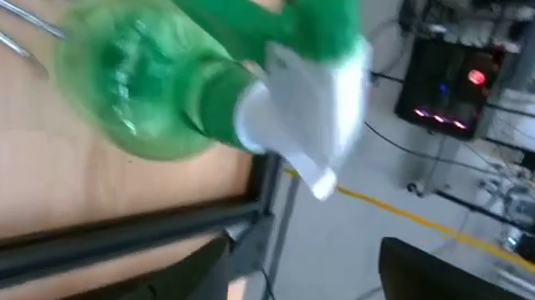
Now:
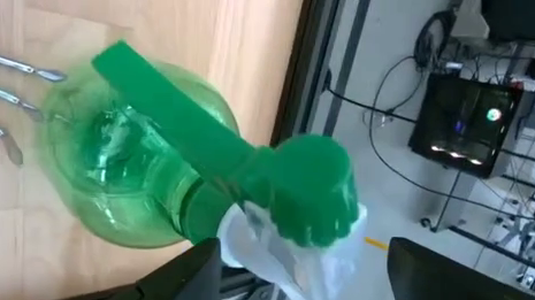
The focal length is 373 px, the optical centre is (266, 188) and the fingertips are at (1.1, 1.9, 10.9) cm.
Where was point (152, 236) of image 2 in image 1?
[172, 145]
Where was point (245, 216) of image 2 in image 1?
[264, 83]
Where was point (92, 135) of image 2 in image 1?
[110, 52]
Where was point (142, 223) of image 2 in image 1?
[162, 132]
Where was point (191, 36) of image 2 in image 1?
out of view
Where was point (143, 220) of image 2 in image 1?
[163, 128]
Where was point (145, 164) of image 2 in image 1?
[161, 76]
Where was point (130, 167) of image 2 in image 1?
[147, 78]
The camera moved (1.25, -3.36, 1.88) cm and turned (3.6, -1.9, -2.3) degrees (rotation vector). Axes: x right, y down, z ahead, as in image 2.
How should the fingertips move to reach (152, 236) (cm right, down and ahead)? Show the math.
Same point in image 1: (172, 145)
Lens distortion: small
With the camera's turn undone = (172, 145) rotated by (-3.6, 1.9, 2.3) degrees = (187, 165)
Shift in y = 165 - 236 = -71 px
Pixels from centre = 165 - 188 = -23 px
Depth = (focal length * move down - pixels from centre * move ahead) / shift = (373 * (-3.36) - (-23) * 1.88) / (-71) = (-1253.28 - (-43.24)) / (-71) = -1210.04 / (-71) = 17.0 cm
Right of the camera = (x - centre x) * depth / focal length = (152 - 266) * 17.0 / 373 = -5.2 cm
Down from the camera = (y - centre y) * depth / focal length = (236 - 188) * 17.0 / 373 = 2.2 cm
Offset = (right, down, depth) - fingertips = (-5.2, 2.2, 17.0) - (1.1, 1.9, 10.9) = (-6.3, 0.3, 6.1) cm
Between the fingers? no
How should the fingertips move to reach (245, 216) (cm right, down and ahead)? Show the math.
Same point in image 1: (264, 83)
Lens distortion: small
With the camera's turn undone = (264, 83) rotated by (-3.6, 1.9, 2.3) degrees = (280, 108)
Shift in y = 108 - 216 = -108 px
Pixels from centre = 108 - 188 = -80 px
Depth = (focal length * move down - pixels from centre * move ahead) / shift = (373 * (-3.36) - (-80) * 1.88) / (-108) = (-1253.28 - (-150.4)) / (-108) = -1102.88 / (-108) = 10.2 cm
Right of the camera = (x - centre x) * depth / focal length = (245 - 266) * 10.2 / 373 = -0.6 cm
Down from the camera = (y - centre y) * depth / focal length = (216 - 188) * 10.2 / 373 = 0.8 cm
Offset = (right, down, depth) - fingertips = (-0.6, 0.8, 10.2) - (1.1, 1.9, 10.9) = (-1.7, -1.1, -0.7) cm
Between the fingers? maybe
